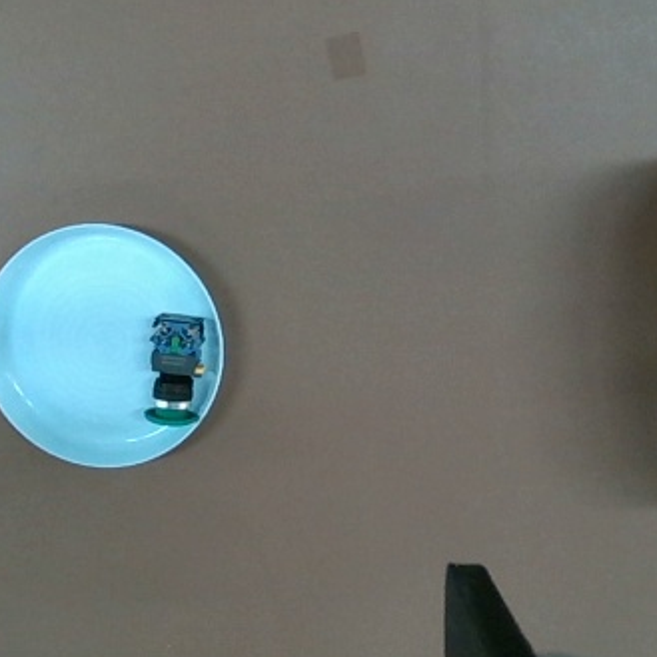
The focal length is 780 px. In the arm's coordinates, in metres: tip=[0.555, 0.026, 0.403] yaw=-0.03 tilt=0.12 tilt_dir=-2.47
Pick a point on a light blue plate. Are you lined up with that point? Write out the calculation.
Light blue plate: pixel (74, 300)
Going straight down, the gripper lands at: (308, 279)
Gap right in the image ≈ -0.177 m
Gap up in the image ≈ -0.014 m
Image right, in the arm's axes = (cos(yaw), sin(yaw)) = (cos(-0.03), sin(-0.03)) = (1.000, -0.030)
Image up, in the arm's axes = (-sin(yaw), cos(yaw)) = (0.030, 1.000)
Move = gap right × image right + gap up × image up = -0.177 × (1.000, -0.030) + (-0.014) × (0.030, 1.000) = (-0.177, -0.009) m
Target = tip + move = (0.555, 0.026) + (-0.177, -0.009) = (0.378, 0.017) m
Length of the move = √((-0.177)² + (-0.009)²) = 0.177 m
Lined up (within 0.02 m)? 0.177 ≥ 0.02, so no
